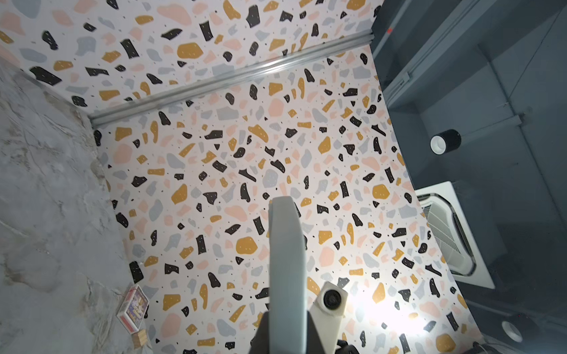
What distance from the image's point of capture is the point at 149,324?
2.017 ft

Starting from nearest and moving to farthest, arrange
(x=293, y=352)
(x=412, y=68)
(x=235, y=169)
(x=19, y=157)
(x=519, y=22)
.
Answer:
(x=293, y=352) < (x=19, y=157) < (x=235, y=169) < (x=519, y=22) < (x=412, y=68)

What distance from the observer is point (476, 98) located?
239.2 cm

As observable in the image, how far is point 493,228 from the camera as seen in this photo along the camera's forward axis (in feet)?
6.772

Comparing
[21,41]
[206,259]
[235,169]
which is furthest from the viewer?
[235,169]

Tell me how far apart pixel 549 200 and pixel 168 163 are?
3.080 metres

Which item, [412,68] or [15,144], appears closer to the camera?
[15,144]

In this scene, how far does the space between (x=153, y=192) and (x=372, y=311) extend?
0.782 metres

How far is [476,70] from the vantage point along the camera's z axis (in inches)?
91.82

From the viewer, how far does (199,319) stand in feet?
2.085

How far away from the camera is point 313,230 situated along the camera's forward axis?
29.32 inches

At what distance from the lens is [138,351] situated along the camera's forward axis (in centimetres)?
49.1

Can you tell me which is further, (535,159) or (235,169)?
(535,159)

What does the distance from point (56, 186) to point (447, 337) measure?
44.56 inches

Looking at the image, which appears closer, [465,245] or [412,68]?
[465,245]

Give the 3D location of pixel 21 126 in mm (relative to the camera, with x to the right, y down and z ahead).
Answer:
(-485, -87, 429)

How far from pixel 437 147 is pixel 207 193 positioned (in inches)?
78.24

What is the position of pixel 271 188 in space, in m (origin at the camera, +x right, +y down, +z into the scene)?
(-0.042, 0.040, 0.751)

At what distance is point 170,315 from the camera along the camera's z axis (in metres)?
0.628

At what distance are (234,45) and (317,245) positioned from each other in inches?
24.33

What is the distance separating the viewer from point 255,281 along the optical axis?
2.239 feet

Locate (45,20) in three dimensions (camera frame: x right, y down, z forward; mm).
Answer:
(-441, -269, 447)

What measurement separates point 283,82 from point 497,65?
2485 mm
